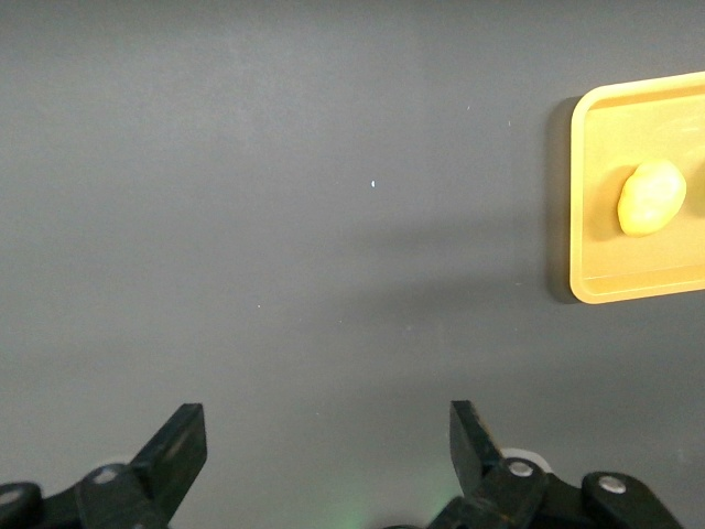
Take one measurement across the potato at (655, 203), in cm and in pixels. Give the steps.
Real span ≈ 6.9 cm
Opposite edges: (626, 181), (673, 217)
Span in the image = √((673 - 626)² + (217 - 181)²) = 59 px
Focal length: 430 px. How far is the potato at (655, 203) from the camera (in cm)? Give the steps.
Distance = focal length · real span / span in the image = 430 · 6.9 / 59 = 50.3 cm
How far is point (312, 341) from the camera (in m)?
0.59
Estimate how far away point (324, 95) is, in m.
0.50
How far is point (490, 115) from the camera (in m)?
0.51
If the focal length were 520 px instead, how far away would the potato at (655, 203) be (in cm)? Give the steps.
Distance = focal length · real span / span in the image = 520 · 6.9 / 59 = 60.8 cm
